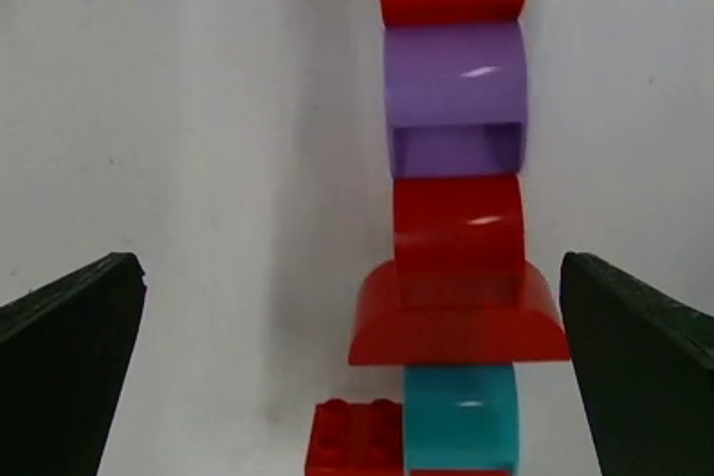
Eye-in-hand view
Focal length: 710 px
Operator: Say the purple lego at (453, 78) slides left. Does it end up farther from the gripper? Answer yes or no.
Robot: no
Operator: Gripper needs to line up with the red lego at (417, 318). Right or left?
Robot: right
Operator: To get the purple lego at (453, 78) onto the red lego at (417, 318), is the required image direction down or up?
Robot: down
